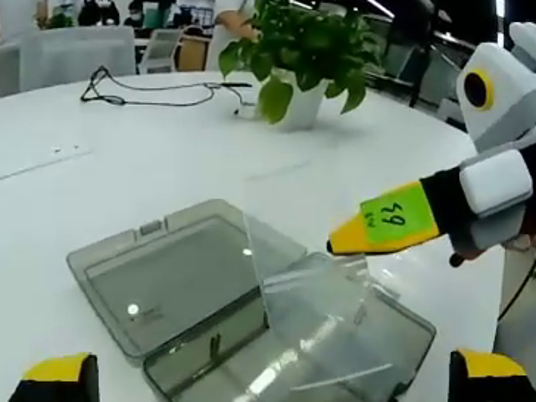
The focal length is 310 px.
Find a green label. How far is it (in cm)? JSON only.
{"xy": [396, 215], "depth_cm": 12.4}
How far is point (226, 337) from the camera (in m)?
0.20
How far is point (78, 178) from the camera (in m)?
0.35
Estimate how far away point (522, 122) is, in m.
0.12
